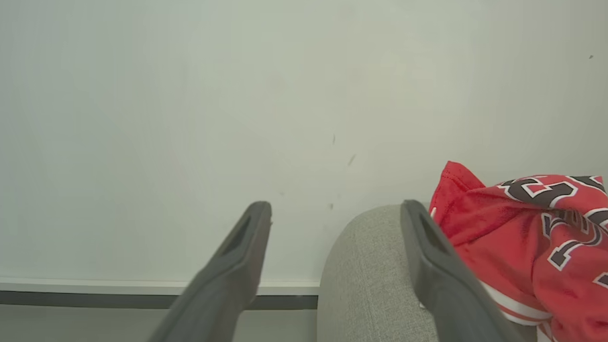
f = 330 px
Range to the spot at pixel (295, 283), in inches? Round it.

Approx. 25in.

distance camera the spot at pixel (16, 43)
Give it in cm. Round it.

Approx. 51cm.

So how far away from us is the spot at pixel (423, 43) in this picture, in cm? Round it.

Approx. 48cm.

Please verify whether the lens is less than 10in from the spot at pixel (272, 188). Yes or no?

No.

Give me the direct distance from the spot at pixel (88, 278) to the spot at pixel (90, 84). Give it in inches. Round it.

Approx. 15in.

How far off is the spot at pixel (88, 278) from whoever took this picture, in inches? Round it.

Approx. 25in.

